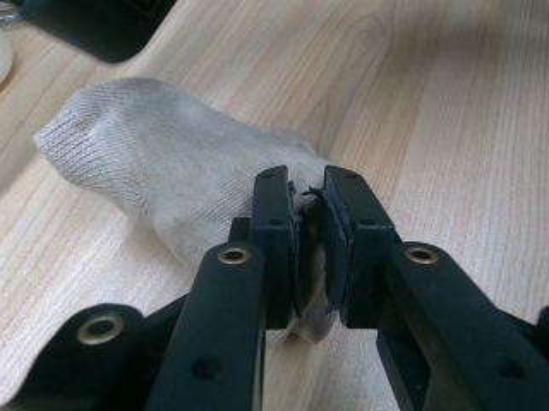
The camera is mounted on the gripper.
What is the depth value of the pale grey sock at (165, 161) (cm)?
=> Approximately 10.2 cm.
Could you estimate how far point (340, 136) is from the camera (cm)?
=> Approximately 15.0 cm.
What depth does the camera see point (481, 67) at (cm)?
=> Approximately 16.9 cm.
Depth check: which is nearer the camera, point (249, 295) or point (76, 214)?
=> Point (249, 295).
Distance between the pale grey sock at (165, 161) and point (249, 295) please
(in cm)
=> Approximately 5.6 cm.
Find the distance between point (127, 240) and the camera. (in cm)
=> Approximately 12.8 cm.
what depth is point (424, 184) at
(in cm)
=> Approximately 13.7 cm.
